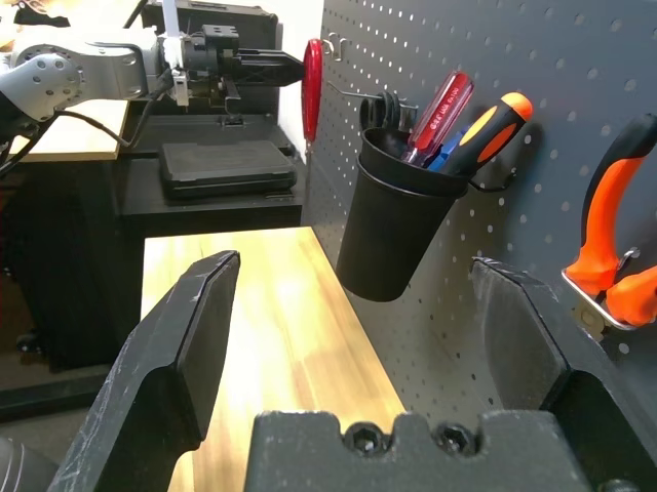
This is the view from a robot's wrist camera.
As far as I can tell, pixel (291, 329) is 56 cm from the camera.
The photo places pixel (237, 310) at a depth of 57 cm.
From the viewpoint of this photo, pixel (41, 175) is 79 cm away.
The estimated distance from pixel (428, 290) to pixel (237, 310) is 28 cm.
The depth of pixel (119, 284) is 83 cm.
For pixel (28, 17) versus pixel (434, 352), the deeper object is pixel (28, 17).
A straight line from pixel (434, 352) to pixel (28, 17) would be 144 cm long.
The direct distance between pixel (119, 284) and pixel (291, 329) works out to 46 cm.
